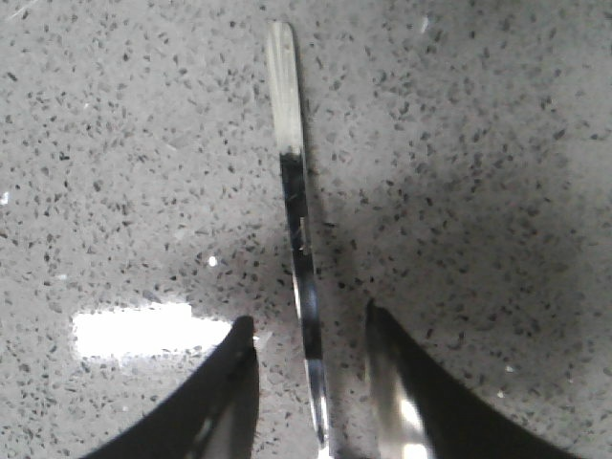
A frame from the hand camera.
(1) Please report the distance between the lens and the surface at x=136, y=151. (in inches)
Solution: 5.9 inches
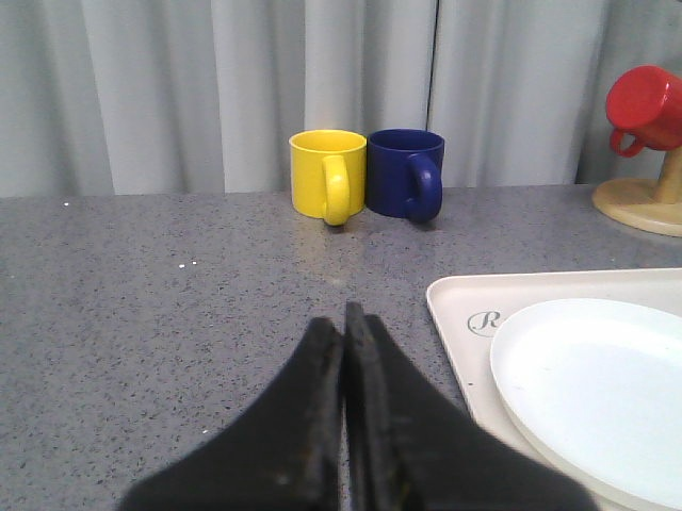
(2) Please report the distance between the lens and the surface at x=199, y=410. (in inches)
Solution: 13.3 inches
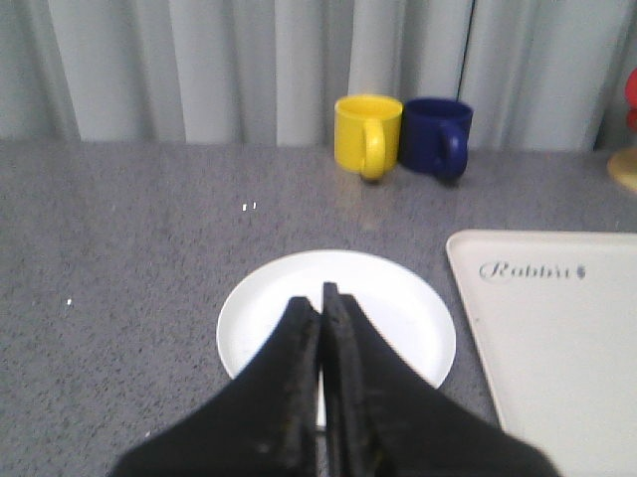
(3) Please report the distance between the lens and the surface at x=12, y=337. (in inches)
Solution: 15.9 inches
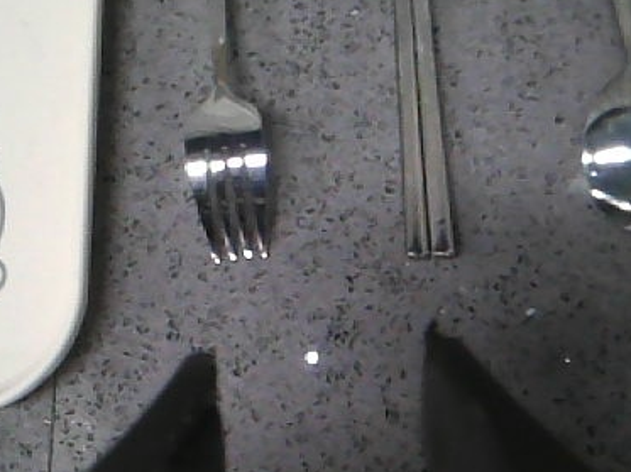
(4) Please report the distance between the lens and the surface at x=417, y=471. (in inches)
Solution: 9.1 inches
